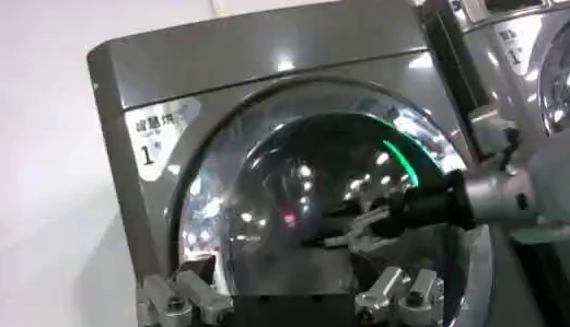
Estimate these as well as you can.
At which pixel can you see any dryer door, and how far away, in millimeters? Format: JSON
=> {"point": [324, 180], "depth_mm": 623}
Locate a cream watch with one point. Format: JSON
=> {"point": null}
What's the z-distance of the surface at [252, 173] from the camera? Answer in millimeters. Format: JSON
=> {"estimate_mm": 572}
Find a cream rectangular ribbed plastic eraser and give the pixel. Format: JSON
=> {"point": null}
